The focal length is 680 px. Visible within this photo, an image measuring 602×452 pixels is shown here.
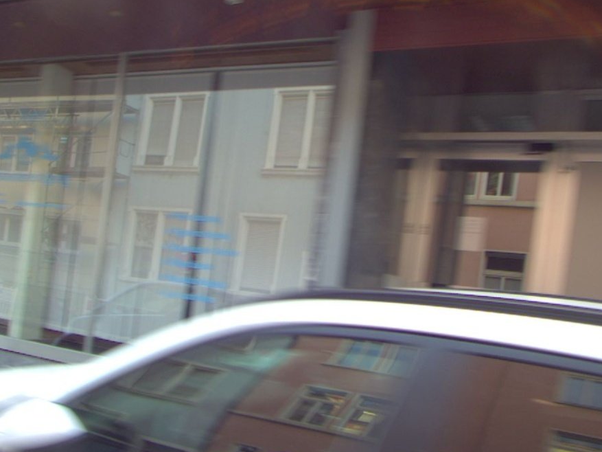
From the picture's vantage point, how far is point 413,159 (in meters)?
6.62

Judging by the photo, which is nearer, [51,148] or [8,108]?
[51,148]

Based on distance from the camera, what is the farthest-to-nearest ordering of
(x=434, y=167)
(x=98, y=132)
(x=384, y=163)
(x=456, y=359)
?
(x=98, y=132), (x=434, y=167), (x=384, y=163), (x=456, y=359)

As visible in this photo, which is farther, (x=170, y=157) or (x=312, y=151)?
(x=170, y=157)

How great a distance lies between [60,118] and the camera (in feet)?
23.3

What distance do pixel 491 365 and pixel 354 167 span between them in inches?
137

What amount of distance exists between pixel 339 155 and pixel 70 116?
370cm

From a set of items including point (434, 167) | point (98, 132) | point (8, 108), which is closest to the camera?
point (434, 167)

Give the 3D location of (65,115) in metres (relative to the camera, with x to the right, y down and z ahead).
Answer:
(-2.51, -1.12, 7.16)

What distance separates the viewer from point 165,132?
22.1 feet

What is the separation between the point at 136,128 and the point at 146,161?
14.0 inches

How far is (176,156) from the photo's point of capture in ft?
21.7

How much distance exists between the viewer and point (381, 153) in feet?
17.3

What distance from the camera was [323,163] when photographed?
5301mm

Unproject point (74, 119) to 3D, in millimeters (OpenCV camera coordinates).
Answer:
(-2454, -1102, 7291)

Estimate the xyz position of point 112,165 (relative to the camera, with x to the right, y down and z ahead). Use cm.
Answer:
(-178, -55, 637)

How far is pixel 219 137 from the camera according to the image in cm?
644

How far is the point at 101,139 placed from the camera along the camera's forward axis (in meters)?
7.04

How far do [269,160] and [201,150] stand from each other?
76cm

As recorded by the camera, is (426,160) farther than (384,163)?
Yes

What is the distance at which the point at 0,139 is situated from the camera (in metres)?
7.69

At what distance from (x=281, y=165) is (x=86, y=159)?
2296mm

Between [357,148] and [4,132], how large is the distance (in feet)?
15.5
